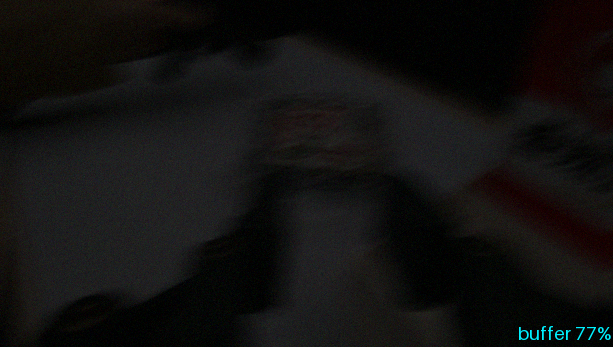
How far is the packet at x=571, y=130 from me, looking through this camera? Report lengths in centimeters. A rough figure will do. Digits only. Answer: 21
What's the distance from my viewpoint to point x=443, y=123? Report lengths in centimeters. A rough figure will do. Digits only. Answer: 43
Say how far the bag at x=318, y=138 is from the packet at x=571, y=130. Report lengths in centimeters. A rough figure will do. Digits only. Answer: 22
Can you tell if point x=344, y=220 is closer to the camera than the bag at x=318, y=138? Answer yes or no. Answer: Yes
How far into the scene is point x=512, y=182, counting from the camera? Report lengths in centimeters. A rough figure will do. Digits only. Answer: 24
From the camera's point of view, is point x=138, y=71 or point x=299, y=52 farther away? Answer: point x=299, y=52
